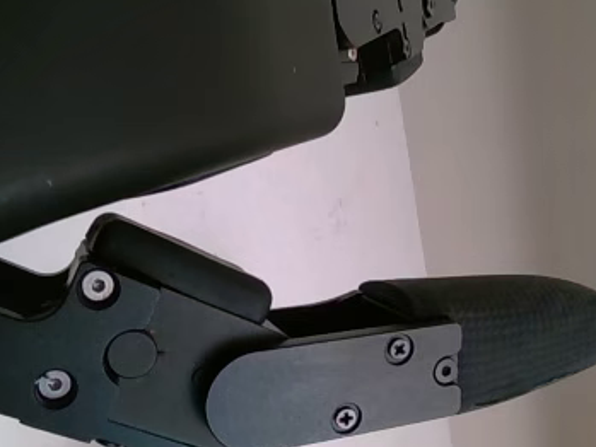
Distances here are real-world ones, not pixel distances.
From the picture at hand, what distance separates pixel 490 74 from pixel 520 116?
0.128 feet

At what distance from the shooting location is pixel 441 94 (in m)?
0.543

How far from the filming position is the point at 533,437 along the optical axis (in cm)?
58.5

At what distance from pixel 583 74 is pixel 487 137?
8.2 cm

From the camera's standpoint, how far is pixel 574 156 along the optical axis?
0.502 m

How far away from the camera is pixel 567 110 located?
1.627 feet

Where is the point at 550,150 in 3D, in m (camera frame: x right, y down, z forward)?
(0.190, -0.054, 0.511)

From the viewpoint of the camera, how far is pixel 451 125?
0.546 metres

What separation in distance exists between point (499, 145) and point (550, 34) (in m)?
0.087

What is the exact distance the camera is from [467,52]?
0.523m

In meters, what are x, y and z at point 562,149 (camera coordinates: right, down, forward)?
(0.197, -0.055, 0.506)

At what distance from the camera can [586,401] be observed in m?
0.548

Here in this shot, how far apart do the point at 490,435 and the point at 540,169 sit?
253mm

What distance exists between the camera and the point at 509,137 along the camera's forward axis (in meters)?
0.524

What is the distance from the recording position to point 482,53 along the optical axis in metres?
0.518

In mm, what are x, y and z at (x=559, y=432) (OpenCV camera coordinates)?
(226, 181, 569)
